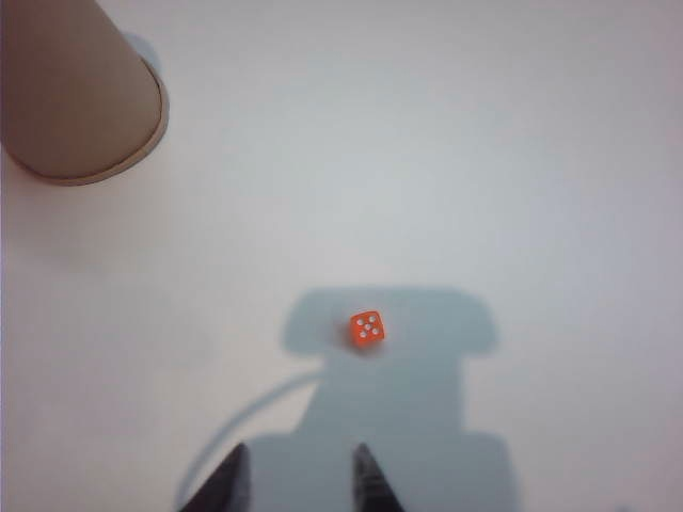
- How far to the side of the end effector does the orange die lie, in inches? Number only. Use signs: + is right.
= 0.6
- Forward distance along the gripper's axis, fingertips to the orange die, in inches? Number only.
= 3.4
